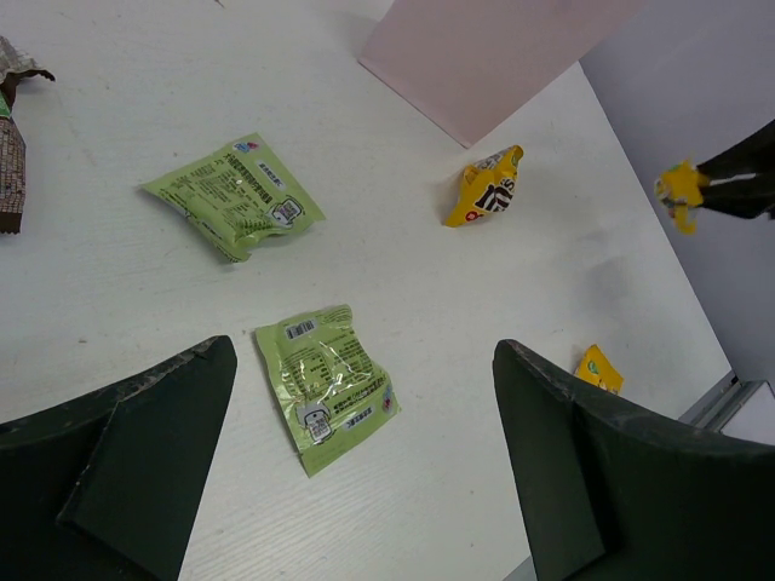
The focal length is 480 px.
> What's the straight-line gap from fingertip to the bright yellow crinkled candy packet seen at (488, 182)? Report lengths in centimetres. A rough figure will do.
34 centimetres, roughly.
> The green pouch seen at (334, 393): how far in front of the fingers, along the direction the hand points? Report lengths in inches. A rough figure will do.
Still 3 inches.
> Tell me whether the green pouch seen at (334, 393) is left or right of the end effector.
My answer: left.
